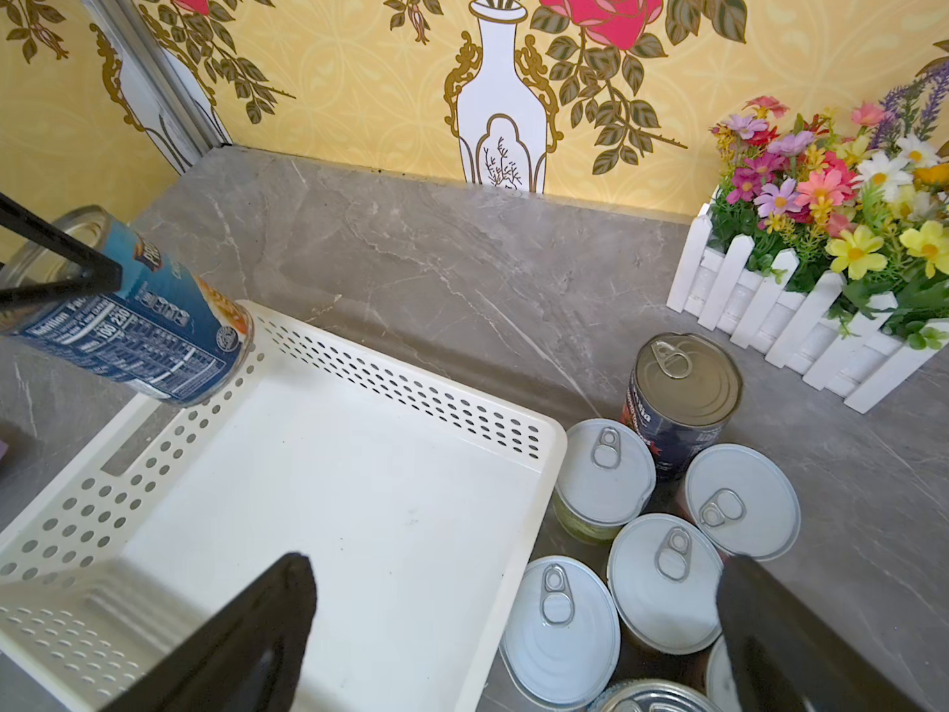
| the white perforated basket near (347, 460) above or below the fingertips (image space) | Above. |
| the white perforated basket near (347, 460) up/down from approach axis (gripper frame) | 187 mm down. |
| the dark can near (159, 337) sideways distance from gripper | 219 mm left. |
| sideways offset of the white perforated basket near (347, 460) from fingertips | 149 mm left. |
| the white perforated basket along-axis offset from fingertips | 241 mm. |
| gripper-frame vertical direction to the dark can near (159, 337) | Down. |
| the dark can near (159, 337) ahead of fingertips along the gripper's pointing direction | 174 mm. |
